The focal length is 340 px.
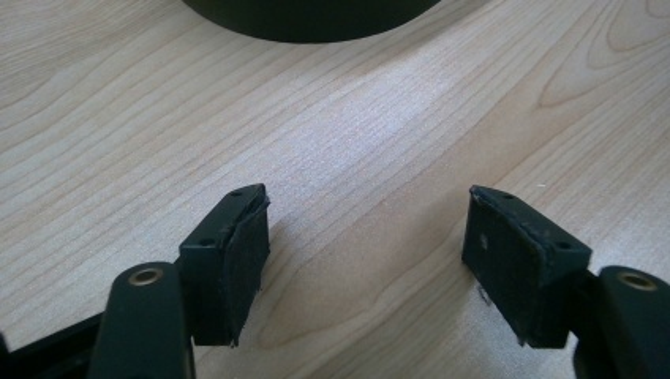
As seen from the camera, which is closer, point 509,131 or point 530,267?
point 530,267

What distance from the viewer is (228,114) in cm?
12.6

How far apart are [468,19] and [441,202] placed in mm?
87

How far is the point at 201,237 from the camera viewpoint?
6.7 cm

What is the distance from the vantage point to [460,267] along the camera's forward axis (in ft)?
0.34

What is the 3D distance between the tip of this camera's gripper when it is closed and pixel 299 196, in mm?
22

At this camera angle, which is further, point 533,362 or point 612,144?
point 612,144

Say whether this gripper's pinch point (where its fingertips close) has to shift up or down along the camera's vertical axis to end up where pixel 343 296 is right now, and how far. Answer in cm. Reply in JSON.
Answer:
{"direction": "down", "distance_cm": 2.5}

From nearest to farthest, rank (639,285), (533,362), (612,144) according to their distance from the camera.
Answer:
(639,285) < (533,362) < (612,144)

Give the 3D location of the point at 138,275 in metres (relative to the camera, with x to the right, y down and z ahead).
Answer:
(-0.037, 0.016, 0.065)

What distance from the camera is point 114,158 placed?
0.12m

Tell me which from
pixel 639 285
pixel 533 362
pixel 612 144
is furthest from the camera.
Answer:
pixel 612 144

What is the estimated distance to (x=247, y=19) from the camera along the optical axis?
132mm

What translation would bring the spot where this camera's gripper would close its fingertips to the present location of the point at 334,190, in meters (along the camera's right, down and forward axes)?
(-0.010, -0.006, 0.002)

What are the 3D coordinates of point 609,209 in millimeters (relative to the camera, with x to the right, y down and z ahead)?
(91, 7, 112)

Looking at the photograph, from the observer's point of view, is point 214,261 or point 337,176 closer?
point 214,261

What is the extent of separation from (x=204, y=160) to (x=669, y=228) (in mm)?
154

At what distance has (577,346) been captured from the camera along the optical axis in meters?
0.06

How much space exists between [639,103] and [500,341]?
0.11 m

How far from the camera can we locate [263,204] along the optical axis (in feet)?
0.29

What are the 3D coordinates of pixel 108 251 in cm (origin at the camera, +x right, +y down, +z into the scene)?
(-7.0, 2.0, 10.6)

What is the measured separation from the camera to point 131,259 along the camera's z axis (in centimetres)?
10.5

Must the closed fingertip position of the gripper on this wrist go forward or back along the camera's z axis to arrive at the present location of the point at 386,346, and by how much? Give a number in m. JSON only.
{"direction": "back", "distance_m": 0.017}

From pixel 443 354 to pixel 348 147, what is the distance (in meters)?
0.07

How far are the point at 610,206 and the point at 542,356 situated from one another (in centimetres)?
5.6

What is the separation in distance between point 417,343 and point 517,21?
0.450 ft

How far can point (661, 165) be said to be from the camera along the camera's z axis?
0.387 ft
